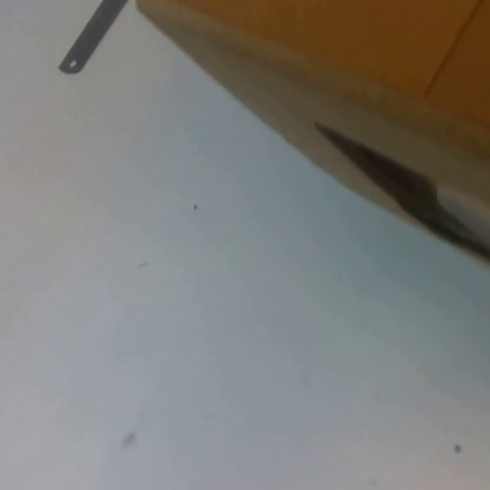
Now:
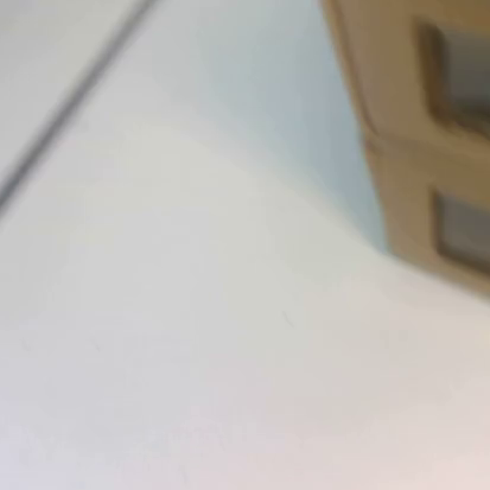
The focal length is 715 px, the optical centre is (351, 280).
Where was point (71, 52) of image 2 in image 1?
out of view
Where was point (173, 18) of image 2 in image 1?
out of view
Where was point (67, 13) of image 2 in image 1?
out of view
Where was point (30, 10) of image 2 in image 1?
out of view
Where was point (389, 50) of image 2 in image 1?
out of view
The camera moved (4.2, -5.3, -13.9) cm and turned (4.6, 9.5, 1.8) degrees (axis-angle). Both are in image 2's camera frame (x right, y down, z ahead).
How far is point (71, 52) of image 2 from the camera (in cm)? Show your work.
Match in image 1: out of view, so can't triangulate
Estimated depth ≈ 75.8 cm
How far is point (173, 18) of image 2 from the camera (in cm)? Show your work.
Match in image 1: out of view, so can't triangulate
Estimated depth ≈ 76.6 cm
